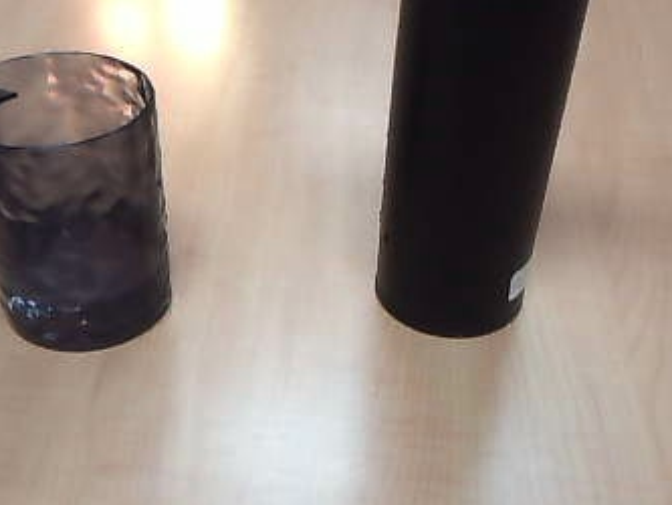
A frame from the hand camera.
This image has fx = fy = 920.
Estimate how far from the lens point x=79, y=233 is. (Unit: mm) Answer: ~335 millimeters
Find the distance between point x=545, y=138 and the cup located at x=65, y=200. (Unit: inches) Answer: ~6.8 inches
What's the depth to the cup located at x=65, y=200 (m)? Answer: ~0.325 meters
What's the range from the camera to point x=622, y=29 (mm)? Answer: ~623 millimeters
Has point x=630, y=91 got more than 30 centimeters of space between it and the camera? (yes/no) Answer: yes
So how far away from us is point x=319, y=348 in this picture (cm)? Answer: ~37.6 centimeters
